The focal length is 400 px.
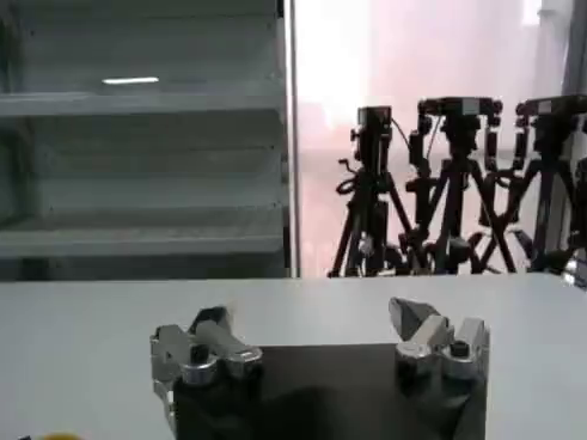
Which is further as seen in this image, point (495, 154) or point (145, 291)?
point (495, 154)

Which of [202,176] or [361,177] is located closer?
[361,177]

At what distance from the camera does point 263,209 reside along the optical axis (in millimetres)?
1345

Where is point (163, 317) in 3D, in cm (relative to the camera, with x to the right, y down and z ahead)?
(-15.6, 11.7, 47.8)

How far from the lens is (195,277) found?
1.41m

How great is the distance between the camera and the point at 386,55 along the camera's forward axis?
4.758 feet

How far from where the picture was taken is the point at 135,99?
0.97 metres

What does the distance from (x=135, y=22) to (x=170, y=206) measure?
61.0 cm

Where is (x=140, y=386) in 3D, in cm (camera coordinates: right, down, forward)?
(-13.4, 14.6, 34.8)

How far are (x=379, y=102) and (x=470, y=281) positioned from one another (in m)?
1.06

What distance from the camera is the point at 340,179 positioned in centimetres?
147.6

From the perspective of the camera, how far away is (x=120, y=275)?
141.7 centimetres

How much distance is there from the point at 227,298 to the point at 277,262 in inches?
34.08

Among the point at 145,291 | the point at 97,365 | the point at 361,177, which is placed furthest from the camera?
the point at 361,177

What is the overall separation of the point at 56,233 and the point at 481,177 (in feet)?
4.11

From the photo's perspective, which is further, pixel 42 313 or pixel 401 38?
pixel 401 38

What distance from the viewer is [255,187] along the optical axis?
1372mm

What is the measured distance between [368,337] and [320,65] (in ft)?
3.96

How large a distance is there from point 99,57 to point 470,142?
3.990 ft

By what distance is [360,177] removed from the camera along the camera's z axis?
1.14 metres

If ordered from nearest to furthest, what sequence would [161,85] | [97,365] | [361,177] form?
[97,365]
[361,177]
[161,85]

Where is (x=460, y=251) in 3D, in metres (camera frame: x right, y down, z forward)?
(0.507, 0.096, 1.177)

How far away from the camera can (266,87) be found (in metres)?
1.32
